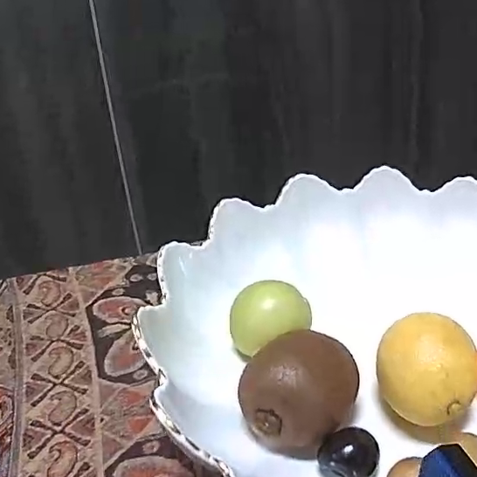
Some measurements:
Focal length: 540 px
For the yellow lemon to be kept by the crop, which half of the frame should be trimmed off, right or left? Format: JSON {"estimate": "left"}
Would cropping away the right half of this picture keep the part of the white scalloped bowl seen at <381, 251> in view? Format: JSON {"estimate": "no"}
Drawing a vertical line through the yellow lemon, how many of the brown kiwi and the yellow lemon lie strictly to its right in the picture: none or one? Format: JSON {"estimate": "none"}
